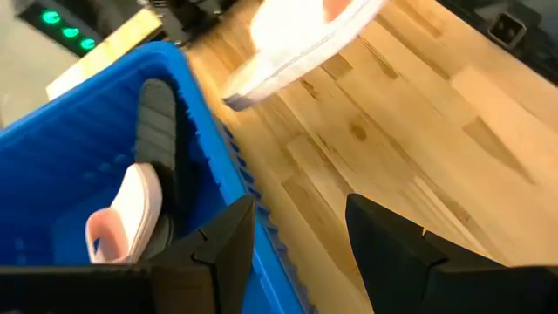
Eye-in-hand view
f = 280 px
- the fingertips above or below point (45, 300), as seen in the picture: above
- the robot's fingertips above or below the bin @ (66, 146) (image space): below
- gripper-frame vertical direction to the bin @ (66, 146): down
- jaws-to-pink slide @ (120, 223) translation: left by 9.7 inches, down by 6.8 inches, forward by 10.1 inches
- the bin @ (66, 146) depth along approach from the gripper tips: 11.6 inches
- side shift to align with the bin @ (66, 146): left by 12.9 inches
